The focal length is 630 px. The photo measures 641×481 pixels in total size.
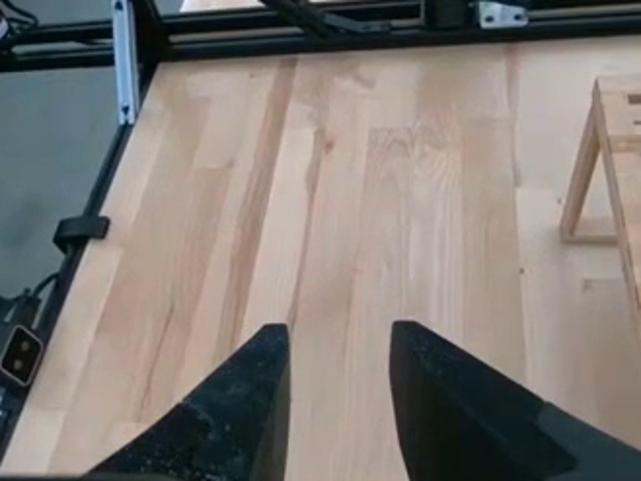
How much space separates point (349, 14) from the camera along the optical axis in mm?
762

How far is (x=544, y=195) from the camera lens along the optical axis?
588 mm

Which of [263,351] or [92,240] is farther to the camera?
[92,240]

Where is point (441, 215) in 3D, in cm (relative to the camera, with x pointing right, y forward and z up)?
(11.0, 59.2, 2.4)

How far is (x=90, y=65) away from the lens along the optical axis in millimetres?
811

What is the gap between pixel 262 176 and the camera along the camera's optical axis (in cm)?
65.3

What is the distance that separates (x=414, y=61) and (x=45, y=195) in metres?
1.520

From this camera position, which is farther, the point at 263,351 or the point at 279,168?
the point at 279,168

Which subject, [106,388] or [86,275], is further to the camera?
[86,275]

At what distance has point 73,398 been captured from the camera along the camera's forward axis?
534mm

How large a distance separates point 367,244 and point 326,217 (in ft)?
0.171

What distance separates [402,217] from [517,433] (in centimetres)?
53.4

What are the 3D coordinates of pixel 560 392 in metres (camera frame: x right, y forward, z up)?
(0.177, 0.480, -0.113)

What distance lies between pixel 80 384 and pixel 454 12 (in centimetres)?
54.7

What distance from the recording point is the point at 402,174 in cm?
62.7

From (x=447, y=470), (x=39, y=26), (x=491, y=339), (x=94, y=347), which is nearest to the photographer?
(x=447, y=470)

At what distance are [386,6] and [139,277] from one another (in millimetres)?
434

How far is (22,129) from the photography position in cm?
211.9

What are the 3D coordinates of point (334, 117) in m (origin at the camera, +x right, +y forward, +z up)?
(0.013, 0.690, 0.134)

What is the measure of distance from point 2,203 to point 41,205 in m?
0.148

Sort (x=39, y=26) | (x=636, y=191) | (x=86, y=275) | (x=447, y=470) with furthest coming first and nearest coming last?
(x=39, y=26)
(x=86, y=275)
(x=636, y=191)
(x=447, y=470)

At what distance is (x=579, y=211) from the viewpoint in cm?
53.0

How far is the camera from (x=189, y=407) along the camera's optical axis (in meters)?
0.071
